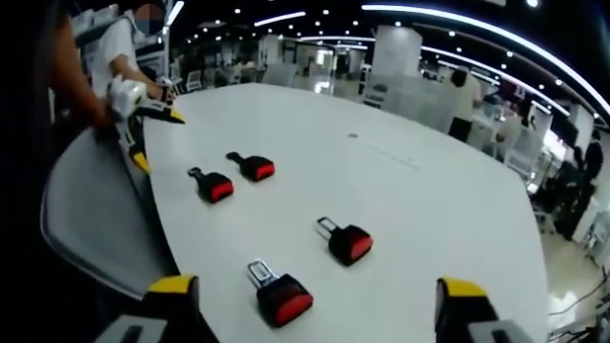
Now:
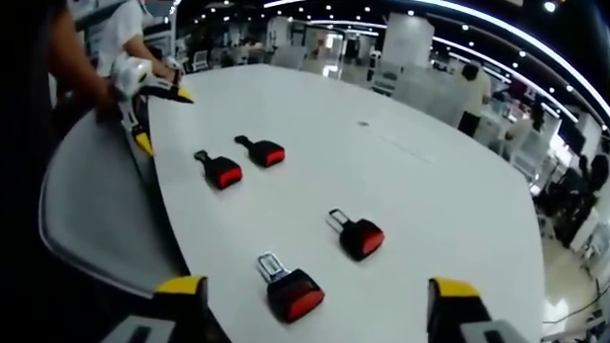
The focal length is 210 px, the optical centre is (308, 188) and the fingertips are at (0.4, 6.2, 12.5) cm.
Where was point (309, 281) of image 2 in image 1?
[297, 285]
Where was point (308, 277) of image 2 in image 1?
[296, 281]
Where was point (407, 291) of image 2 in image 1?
[401, 293]
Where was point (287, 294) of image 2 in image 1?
[275, 299]
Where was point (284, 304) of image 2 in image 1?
[272, 309]
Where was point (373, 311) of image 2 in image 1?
[364, 314]
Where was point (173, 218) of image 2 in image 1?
[168, 232]
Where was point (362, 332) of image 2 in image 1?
[353, 335]
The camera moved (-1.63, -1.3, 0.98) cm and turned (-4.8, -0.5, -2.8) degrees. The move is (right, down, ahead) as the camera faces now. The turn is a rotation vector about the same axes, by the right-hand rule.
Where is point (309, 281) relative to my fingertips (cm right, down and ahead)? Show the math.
Match in image 1: (297, 285)
Lens distortion: small
With the camera's turn undone = (297, 285) rotated by (4.8, 0.5, 2.8) degrees = (295, 264)
Disparity in y = 264 - 281 = -17 px
Pixels from centre = 264 - 188 = 76 px
Depth = (focal length · move down - pixels from centre · move ahead) / disparity = (210 · (-1.3) - 76 · 0.98) / (-17) = (-273 - 74.48) / (-17) = -347.48 / (-17) = 20.4 cm
Right of the camera ≈ 0.2 cm
Down from the camera ≈ 9.7 cm
From the fingertips = (right, down, depth) - fingertips = (0.2, 9.7, 20.4) - (0.4, 6.2, 12.5) = (-0.2, 3.5, 7.9) cm
If I closed now, would that point be between the fingertips? no
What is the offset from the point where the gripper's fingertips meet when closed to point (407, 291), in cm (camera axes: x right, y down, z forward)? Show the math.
Match in image 1: (401, 293)
Lens distortion: noticeable, but triangulation still works here
With the camera's turn undone = (401, 293) rotated by (4.8, 0.5, 2.8) degrees = (395, 276)
Disparity in y = 276 - 291 = -15 px
Pixels from centre = 276 - 188 = 88 px
Depth = (focal length · move down - pixels from centre · move ahead) / disparity = (210 · (-1.3) - 88 · 0.98) / (-15) = (-273 - 86.24) / (-15) = -359.24 / (-15) = 23.9 cm
Right of the camera ≈ 13.6 cm
Down from the camera ≈ 14.1 cm
From the fingertips = (right, down, depth) - fingertips = (13.6, 14.1, 23.9) - (0.4, 6.2, 12.5) = (13.2, 7.9, 11.4) cm
If I closed now, would that point be between the fingertips? no
